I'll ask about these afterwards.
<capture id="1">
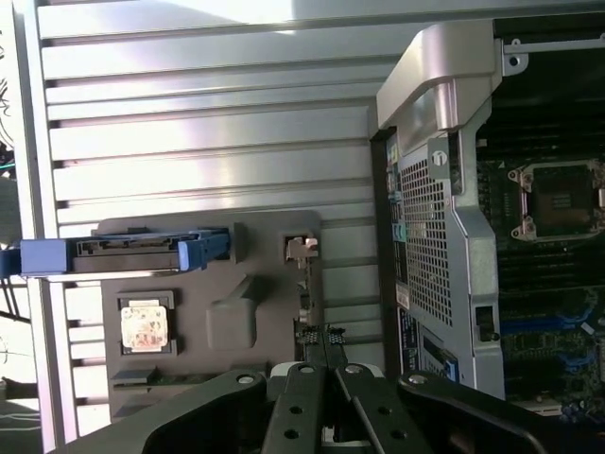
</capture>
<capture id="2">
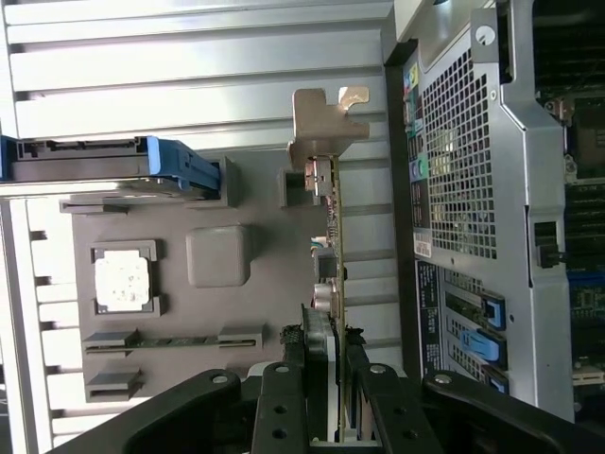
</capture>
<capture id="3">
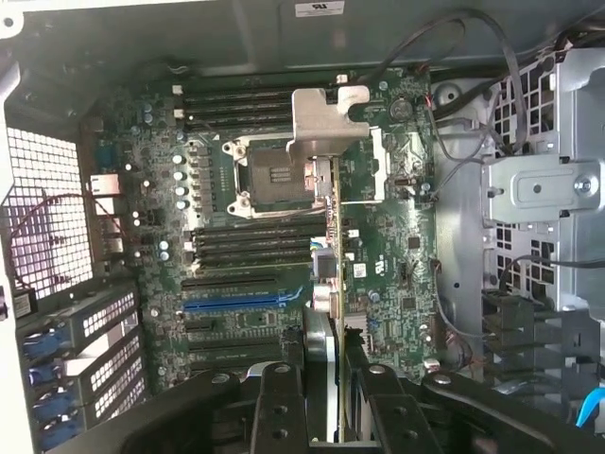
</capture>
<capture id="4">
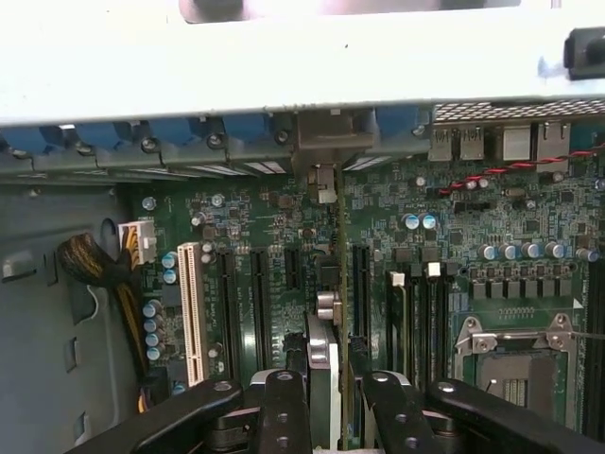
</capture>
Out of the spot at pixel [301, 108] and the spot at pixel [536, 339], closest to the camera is the spot at pixel [301, 108].
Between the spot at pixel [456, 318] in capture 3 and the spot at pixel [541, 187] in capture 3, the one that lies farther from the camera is the spot at pixel [456, 318] in capture 3.
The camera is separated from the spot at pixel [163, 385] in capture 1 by 341 mm.
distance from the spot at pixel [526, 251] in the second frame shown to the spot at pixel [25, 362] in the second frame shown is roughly 396 mm
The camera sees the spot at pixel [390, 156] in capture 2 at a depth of 304 mm.
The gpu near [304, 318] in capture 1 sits 302 mm from the camera.
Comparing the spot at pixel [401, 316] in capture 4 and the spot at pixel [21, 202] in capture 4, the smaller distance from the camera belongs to the spot at pixel [21, 202] in capture 4.
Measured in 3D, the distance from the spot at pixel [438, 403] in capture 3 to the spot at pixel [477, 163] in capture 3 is 313 mm.
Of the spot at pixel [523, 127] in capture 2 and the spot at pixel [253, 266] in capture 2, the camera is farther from the spot at pixel [253, 266] in capture 2.
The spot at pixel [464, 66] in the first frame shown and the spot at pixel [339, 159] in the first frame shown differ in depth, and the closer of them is the spot at pixel [464, 66] in the first frame shown.
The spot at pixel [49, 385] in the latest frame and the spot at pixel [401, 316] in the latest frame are 170 mm apart.
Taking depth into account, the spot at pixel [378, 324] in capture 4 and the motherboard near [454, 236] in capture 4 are 70 mm apart.
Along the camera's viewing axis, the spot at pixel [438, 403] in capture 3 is 96 mm out.
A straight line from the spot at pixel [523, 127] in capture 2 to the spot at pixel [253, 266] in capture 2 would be 224 mm long.
